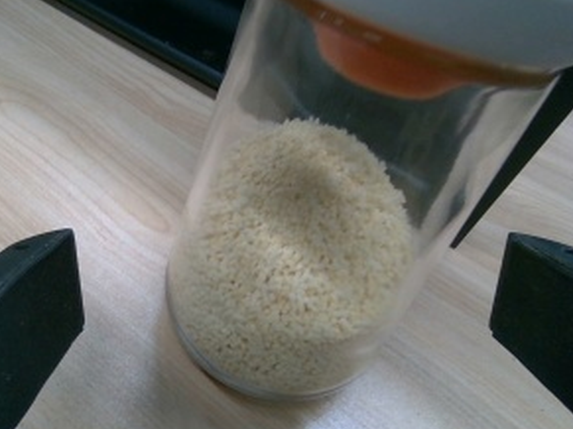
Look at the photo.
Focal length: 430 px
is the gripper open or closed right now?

the gripper is open, with its two dark fingers spread apart.

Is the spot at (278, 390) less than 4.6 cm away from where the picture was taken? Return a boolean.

false

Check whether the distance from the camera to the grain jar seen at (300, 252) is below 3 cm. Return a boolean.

false

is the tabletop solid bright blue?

no, it's light wood grain

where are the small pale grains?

the pale grains are inside the clear jar.

